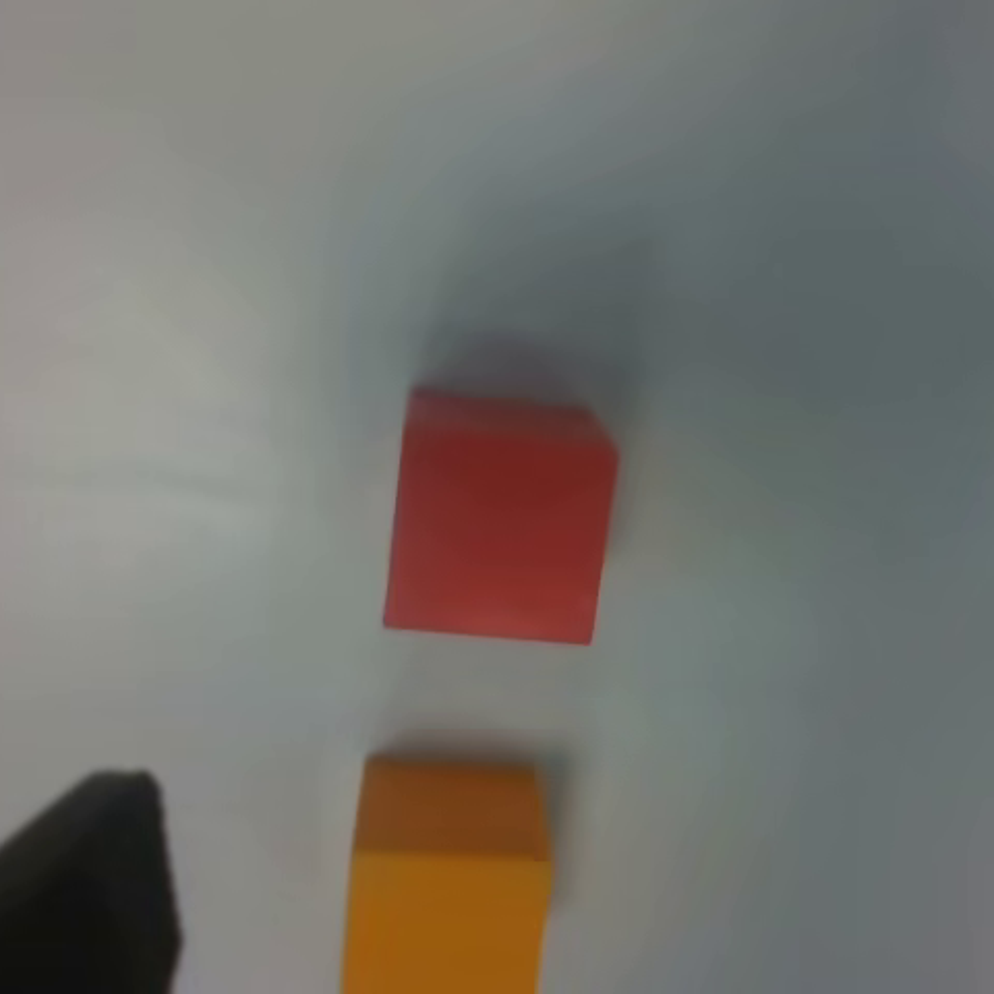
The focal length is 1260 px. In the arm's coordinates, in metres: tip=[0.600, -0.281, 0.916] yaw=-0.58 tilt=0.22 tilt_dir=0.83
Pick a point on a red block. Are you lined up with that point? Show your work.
Red block: at (500, 514)
Where the gripper would land: (507, 542)
Offset right in the picture ≈ -0.002 m
Offset up in the picture ≈ 0.005 m
Picture right, in the arm's axes = (cos(yaw), sin(yaw)) = (cos(-0.58), sin(-0.58)) = (0.836, -0.548)
Picture up, in the arm's axes = (-sin(yaw), cos(yaw)) = (0.548, 0.836)
Move = offset right * picture right + offset up * picture up = -0.002 * (0.836, -0.548) + 0.005 * (0.548, 0.836) = (0.001, 0.005) m
New position = tip + move = (0.600, -0.281) + (0.001, 0.005) = (0.601, -0.276) m
Distance to move = sqrt(0.001^2 + 0.005^2) = 0.005 m
Lined up (within 0.02 m)? 0.005 < 0.02, so yes
